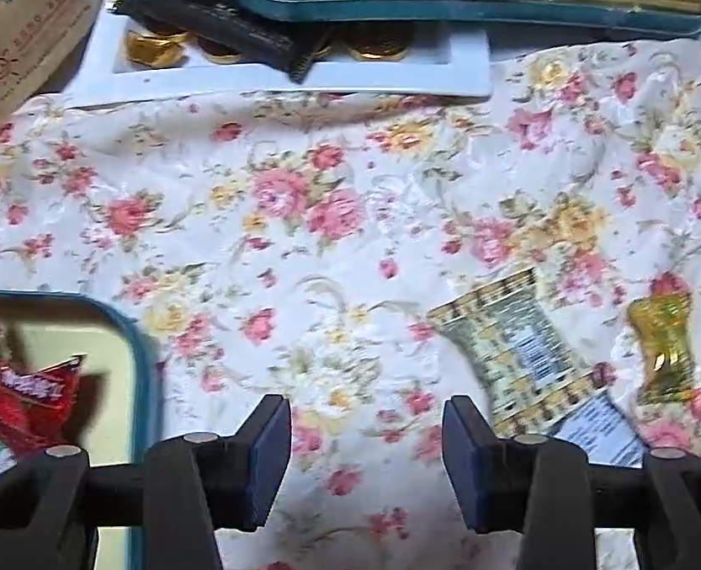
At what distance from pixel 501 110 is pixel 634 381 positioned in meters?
0.149

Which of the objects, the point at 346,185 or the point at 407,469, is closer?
the point at 407,469

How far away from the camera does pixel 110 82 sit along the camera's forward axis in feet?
1.031

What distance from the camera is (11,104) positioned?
31.2 cm

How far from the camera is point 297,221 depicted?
0.978 ft

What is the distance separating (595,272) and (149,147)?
229 mm

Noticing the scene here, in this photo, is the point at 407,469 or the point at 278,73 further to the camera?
the point at 278,73

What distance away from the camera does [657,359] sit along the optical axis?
10.31 inches

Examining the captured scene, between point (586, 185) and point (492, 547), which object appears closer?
point (492, 547)

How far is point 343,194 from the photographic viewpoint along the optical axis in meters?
0.299

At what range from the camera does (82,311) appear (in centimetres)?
26.9

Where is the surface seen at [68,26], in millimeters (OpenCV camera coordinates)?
(-165, -148, 316)

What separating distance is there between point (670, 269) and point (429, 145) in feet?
0.443

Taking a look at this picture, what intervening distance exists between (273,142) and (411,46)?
92mm

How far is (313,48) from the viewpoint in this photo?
0.985ft

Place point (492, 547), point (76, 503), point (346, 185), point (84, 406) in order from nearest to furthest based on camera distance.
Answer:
1. point (76, 503)
2. point (492, 547)
3. point (84, 406)
4. point (346, 185)

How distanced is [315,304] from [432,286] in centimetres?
5.4

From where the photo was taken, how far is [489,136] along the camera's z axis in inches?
11.96

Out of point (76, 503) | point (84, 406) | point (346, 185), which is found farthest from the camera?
point (346, 185)

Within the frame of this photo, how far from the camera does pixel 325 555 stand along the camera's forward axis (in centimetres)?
24.9

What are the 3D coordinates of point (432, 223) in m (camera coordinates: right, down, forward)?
(0.039, -0.029, 0.296)

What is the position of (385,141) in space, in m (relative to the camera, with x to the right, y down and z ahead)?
(0.017, -0.072, 0.308)

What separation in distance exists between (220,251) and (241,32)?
0.114m
